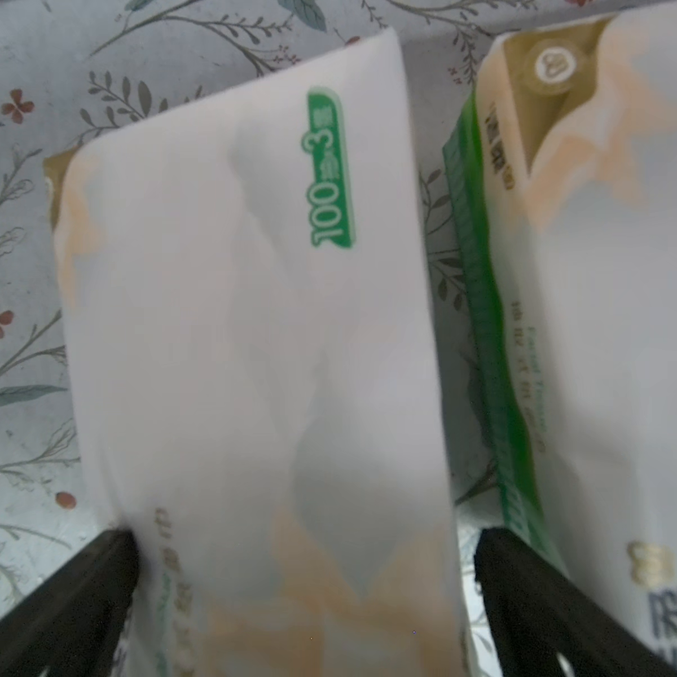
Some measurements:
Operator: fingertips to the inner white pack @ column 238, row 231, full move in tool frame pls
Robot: About 0.02m to the left, 0.07m up and 0.02m forward.
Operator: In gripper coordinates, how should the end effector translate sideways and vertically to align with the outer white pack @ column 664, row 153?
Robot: The alignment correction needed for the outer white pack @ column 664, row 153 in gripper coordinates is 0.06m to the right and 0.08m up.
